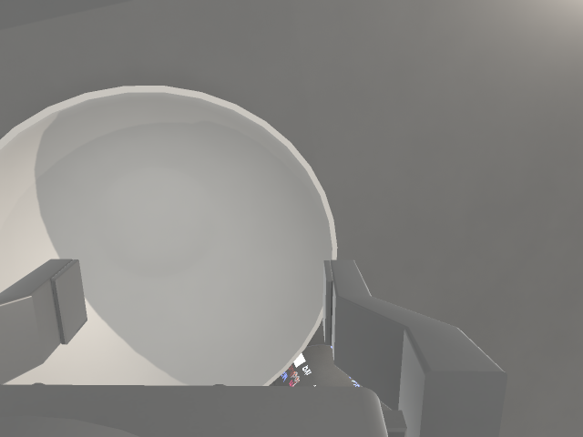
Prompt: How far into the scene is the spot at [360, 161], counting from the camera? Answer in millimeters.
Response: approximately 361 millimeters

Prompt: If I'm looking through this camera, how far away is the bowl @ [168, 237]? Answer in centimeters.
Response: approximately 33.7 centimeters

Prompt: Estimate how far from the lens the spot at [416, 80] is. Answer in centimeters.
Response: approximately 35.2 centimeters

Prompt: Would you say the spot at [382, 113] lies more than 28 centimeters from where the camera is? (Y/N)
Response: Y

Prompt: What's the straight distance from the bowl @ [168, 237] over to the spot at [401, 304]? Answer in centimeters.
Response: approximately 20.6 centimeters

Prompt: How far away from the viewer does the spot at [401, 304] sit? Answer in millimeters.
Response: approximately 416 millimeters

